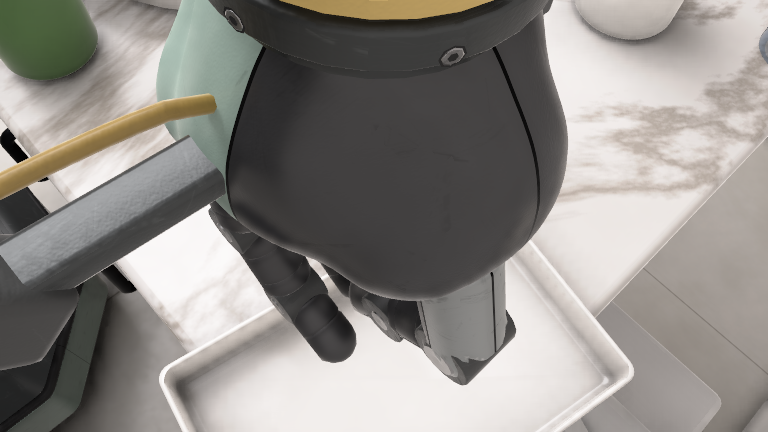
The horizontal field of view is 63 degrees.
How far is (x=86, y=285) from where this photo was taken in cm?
108.4

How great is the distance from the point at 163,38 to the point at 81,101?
0.252 ft

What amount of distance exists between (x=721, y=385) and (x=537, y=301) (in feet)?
3.359

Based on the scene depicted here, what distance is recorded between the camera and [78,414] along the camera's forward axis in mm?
1129

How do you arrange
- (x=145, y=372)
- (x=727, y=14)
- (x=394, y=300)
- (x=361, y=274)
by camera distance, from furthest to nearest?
(x=145, y=372), (x=727, y=14), (x=394, y=300), (x=361, y=274)

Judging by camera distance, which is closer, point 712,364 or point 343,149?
point 343,149

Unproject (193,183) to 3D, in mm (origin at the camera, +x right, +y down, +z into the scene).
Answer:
(-34, -6, 110)

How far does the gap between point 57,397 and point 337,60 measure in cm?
110.3

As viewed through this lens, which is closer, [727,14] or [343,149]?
[343,149]

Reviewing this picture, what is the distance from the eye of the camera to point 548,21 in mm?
495

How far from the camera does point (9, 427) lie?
953 millimetres

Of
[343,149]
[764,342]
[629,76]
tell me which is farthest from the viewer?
[764,342]

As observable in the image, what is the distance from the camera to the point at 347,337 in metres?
0.214

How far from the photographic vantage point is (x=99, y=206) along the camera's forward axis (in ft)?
0.352

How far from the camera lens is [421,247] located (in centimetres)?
11.1

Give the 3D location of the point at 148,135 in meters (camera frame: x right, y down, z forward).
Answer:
(-0.162, -0.055, 0.431)

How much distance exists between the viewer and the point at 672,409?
77.1cm

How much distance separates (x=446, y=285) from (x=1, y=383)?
101.9 centimetres

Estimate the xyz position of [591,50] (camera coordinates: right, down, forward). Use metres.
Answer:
(0.160, -0.128, 0.483)

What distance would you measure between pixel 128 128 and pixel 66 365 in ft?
3.542

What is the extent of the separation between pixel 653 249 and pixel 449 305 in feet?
1.000

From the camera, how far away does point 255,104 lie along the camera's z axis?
98 millimetres

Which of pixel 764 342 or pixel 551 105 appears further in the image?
pixel 764 342
